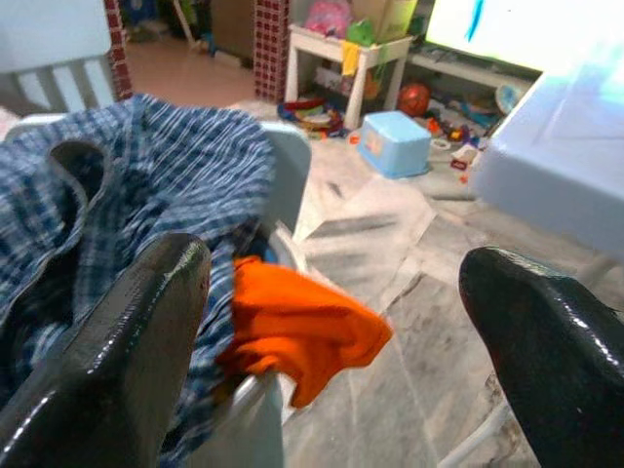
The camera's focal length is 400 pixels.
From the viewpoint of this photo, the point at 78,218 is 29.6 cm away.
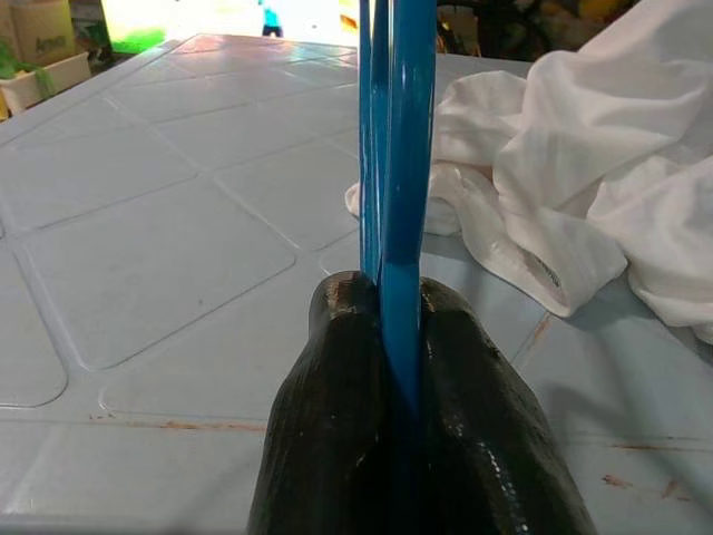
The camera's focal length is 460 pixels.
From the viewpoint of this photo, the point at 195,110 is 40.7 cm away.
